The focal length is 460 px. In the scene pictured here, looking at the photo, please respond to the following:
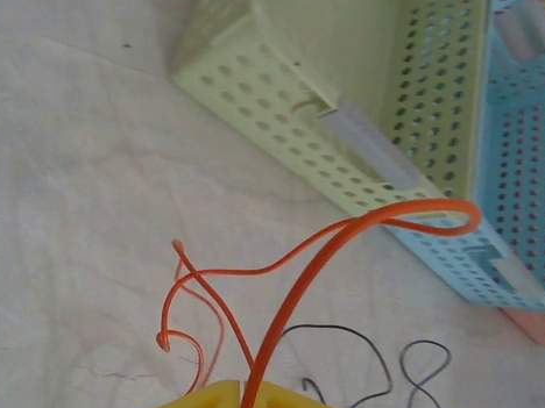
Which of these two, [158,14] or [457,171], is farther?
[457,171]

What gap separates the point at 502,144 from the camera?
57.1 centimetres

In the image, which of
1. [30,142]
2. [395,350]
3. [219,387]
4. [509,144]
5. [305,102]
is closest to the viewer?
[219,387]

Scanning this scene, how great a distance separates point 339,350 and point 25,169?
23.9cm

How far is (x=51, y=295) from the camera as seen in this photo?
0.194m

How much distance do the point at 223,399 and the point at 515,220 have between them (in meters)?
0.514

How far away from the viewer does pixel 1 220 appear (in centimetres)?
18.5

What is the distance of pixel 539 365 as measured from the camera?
0.610 meters

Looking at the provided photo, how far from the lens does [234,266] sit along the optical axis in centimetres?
27.1

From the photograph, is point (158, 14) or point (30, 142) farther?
point (158, 14)

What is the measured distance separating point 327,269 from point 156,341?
147 millimetres

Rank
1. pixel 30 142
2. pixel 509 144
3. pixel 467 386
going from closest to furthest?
pixel 30 142 → pixel 467 386 → pixel 509 144

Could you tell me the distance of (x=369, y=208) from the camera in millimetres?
337

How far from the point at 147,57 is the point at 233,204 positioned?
9.6 centimetres

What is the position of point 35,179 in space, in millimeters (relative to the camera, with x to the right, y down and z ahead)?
(-106, -11, 198)

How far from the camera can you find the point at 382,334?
0.368m

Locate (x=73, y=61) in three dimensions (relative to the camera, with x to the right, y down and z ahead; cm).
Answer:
(-9.7, -7.0, 22.2)

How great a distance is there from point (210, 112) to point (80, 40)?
0.082 meters

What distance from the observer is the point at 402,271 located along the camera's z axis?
403 millimetres

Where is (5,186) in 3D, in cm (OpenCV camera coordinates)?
(-11.5, -0.8, 18.9)

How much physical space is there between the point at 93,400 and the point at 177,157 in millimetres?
133

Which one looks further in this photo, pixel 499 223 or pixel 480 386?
pixel 499 223

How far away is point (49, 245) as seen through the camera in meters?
0.198
